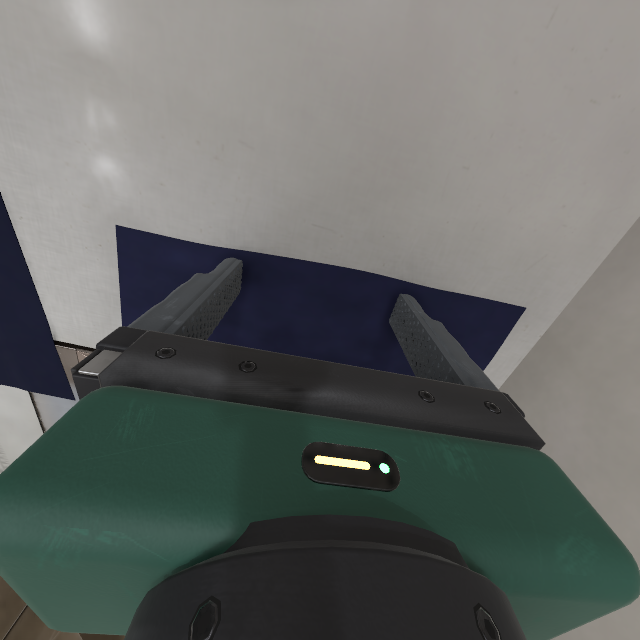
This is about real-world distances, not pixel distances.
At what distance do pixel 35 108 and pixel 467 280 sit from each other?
288 millimetres

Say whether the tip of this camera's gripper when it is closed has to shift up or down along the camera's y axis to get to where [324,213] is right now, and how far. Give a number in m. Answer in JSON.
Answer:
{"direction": "up", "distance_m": 0.051}

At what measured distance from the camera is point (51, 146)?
6.06 inches

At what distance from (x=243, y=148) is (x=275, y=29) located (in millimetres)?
55

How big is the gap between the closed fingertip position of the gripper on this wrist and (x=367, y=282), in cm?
3.7

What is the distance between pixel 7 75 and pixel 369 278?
23.3cm

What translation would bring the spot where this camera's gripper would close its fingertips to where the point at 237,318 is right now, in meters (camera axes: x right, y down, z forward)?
(-0.067, 0.018, 0.024)

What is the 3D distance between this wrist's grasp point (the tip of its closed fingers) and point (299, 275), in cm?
2.1

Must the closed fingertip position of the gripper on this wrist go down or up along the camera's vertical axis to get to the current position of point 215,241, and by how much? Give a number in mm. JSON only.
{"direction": "up", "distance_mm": 35}

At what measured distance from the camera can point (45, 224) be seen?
17.5 cm

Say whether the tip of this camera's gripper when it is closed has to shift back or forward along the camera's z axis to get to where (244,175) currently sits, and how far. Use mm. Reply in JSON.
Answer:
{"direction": "back", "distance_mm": 24}

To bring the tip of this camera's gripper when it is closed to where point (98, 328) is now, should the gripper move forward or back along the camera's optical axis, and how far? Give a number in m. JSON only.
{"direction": "forward", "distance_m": 0.030}

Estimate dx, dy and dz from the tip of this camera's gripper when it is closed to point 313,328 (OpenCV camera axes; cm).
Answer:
(-0.5, 2.6, 2.8)

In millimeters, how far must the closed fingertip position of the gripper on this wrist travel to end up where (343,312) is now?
31

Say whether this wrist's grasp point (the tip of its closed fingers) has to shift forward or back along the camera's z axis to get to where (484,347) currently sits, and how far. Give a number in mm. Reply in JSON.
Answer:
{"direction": "forward", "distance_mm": 35}

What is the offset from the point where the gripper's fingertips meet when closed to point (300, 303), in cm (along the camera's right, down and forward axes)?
(-1.5, 0.7, 1.7)

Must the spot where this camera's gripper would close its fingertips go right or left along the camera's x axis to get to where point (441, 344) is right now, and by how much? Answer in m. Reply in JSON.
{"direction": "right", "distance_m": 0.060}

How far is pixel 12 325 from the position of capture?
21.2 centimetres

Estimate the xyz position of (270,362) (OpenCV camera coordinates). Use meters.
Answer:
(-0.014, 0.012, 0.072)

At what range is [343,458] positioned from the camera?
5.0cm
